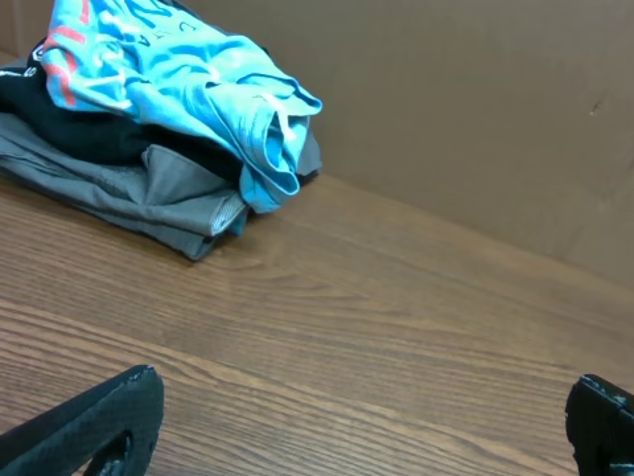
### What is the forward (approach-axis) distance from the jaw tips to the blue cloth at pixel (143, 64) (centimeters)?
30.5 cm.

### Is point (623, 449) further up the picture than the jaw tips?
No.

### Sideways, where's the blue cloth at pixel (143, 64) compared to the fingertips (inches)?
Left by 7.3 in.

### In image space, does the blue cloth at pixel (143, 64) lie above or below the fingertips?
Above.

